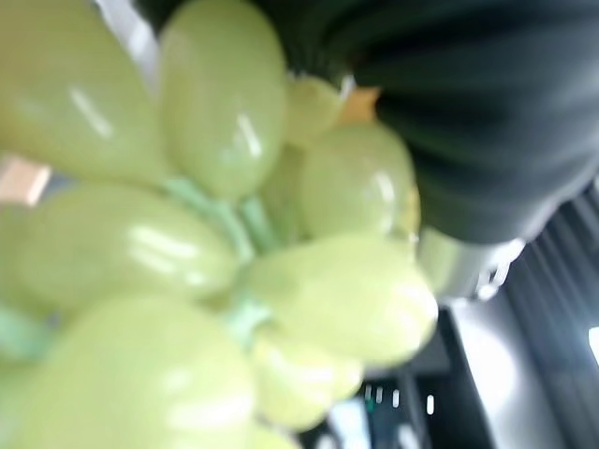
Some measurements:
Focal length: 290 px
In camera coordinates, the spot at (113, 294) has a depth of 0.048 m.
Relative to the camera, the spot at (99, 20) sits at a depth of 0.048 m.
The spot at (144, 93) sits 0.053 m from the camera.
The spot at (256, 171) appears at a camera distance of 0.060 m.
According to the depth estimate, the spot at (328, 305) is 0.055 m from the camera.
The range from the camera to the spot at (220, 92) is 0.054 m.
